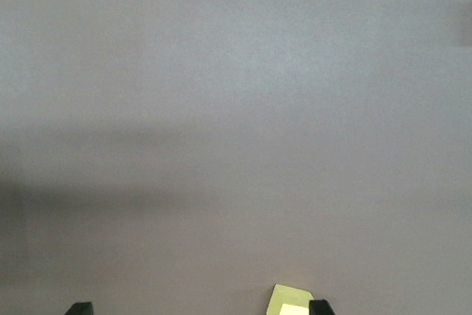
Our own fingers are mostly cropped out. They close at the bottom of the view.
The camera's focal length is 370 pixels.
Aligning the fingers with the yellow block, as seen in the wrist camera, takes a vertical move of 19.8 centimetres down.
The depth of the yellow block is 56.3 centimetres.
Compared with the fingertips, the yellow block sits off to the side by 11.2 centimetres right.
